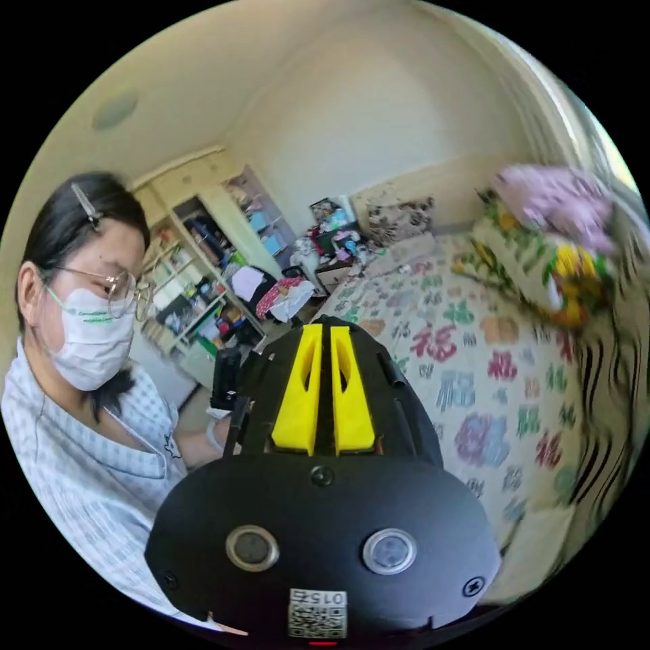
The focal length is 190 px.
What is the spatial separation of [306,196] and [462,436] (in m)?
2.37

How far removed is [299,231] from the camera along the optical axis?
2.22m

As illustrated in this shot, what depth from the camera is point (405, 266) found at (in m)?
1.15

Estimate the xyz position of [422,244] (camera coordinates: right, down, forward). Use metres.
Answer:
(0.672, -0.595, 1.162)

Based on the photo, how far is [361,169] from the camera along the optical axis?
1331 millimetres

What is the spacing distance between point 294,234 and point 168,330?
75.94 inches

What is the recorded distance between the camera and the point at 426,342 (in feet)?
2.25

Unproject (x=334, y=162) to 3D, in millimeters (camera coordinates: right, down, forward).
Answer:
(70, -1577, 1393)

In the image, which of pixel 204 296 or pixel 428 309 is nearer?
pixel 428 309

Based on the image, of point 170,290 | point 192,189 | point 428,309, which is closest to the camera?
point 428,309

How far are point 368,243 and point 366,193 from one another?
1.575ft

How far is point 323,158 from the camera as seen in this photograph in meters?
1.40

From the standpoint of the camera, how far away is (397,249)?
4.218ft

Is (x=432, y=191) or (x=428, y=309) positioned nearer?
(x=428, y=309)

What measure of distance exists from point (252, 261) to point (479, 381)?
7.995ft

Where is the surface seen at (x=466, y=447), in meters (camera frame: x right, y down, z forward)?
(0.372, 0.313, 0.365)

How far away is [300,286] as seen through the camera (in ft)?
5.38

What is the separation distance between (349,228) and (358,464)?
1.88 m

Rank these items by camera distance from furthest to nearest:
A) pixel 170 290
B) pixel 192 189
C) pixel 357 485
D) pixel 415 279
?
1. pixel 170 290
2. pixel 192 189
3. pixel 415 279
4. pixel 357 485

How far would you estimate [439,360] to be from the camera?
600 mm

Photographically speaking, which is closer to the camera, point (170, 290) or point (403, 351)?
point (403, 351)

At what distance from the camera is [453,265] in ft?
2.99

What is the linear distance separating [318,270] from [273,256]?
3.222 feet
